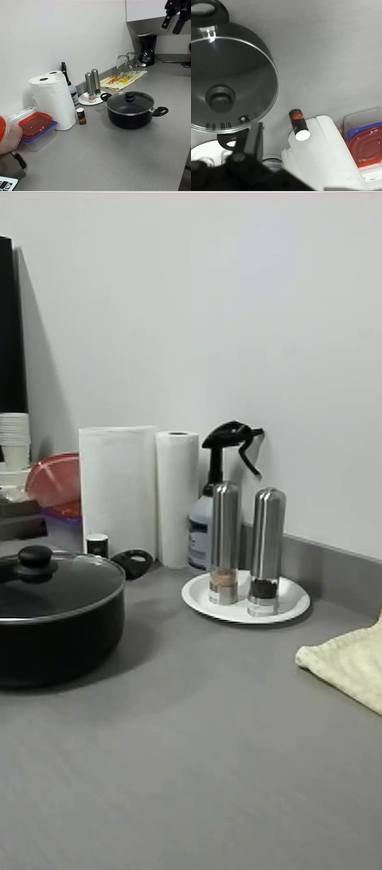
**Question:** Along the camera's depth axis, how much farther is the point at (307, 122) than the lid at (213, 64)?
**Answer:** 7.2 in

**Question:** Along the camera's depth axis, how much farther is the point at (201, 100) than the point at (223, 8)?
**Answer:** 6.8 in

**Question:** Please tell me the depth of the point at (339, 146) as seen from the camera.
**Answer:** 27.4 in

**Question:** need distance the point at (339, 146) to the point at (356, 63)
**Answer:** 9.0 in

